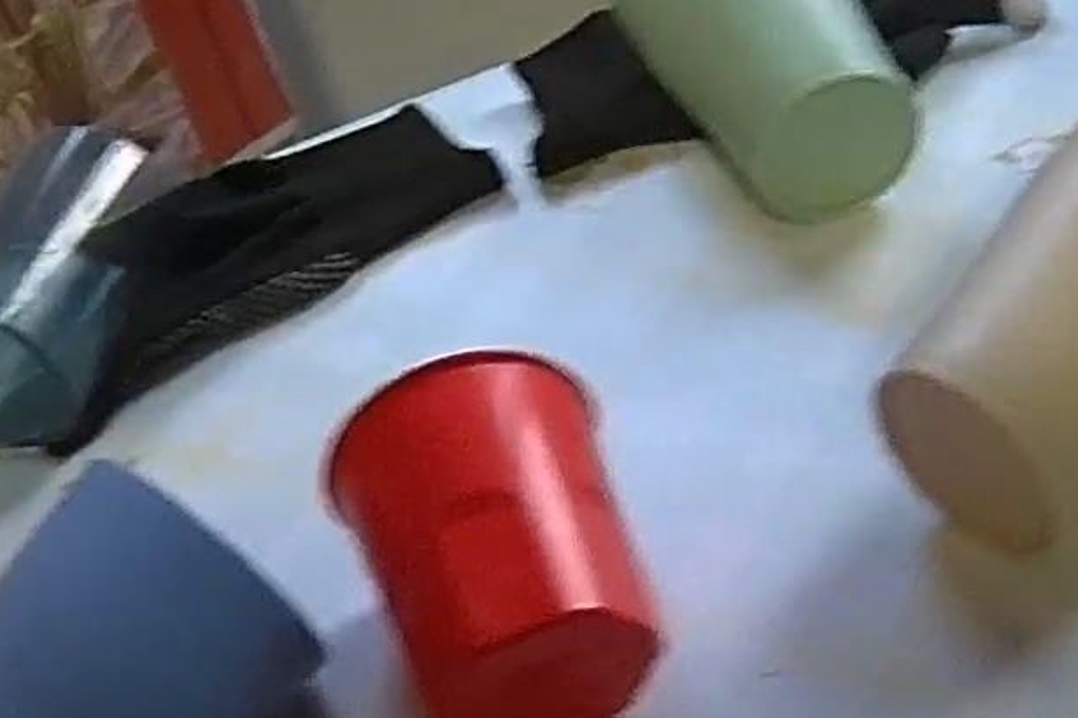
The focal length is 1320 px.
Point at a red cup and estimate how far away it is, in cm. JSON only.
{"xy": [474, 499], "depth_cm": 25.8}
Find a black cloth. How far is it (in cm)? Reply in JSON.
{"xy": [241, 247], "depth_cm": 44.0}
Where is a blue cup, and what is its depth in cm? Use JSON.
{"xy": [123, 666], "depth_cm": 25.3}
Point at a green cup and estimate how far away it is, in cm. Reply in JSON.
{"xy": [737, 11], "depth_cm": 35.9}
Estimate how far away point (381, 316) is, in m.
0.404
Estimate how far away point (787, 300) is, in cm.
35.0
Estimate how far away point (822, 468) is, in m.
0.305
